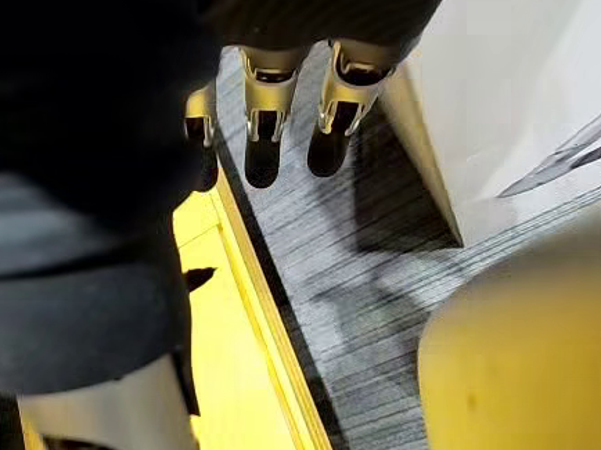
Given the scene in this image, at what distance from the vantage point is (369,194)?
647mm

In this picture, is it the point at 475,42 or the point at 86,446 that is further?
the point at 475,42

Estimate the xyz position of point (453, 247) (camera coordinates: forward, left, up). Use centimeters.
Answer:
(59.9, -20.0, -3.1)

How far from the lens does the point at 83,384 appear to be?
61mm

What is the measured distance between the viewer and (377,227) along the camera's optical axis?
0.636 meters

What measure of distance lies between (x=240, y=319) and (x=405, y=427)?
0.957ft

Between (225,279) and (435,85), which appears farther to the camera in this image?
(225,279)

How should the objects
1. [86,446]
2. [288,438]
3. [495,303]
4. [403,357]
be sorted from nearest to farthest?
[86,446], [495,303], [288,438], [403,357]

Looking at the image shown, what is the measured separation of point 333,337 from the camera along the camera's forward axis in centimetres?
63.7

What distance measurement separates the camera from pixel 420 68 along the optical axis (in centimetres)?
16.0

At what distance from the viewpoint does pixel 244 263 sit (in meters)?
0.494

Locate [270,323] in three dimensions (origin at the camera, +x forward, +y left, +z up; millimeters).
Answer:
(496, 36, -117)

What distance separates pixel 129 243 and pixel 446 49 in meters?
0.136

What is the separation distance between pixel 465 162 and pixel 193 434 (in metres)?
0.232

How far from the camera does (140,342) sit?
64 millimetres

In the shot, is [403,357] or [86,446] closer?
[86,446]

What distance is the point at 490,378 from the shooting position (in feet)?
0.428

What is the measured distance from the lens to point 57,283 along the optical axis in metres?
0.055

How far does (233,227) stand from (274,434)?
23.7 centimetres

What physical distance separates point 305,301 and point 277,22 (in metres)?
0.606

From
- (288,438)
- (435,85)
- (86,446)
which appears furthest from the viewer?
(288,438)

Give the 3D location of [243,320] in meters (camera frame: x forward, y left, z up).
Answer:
(0.476, 0.067, -0.111)

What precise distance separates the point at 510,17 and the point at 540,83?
0.068 metres
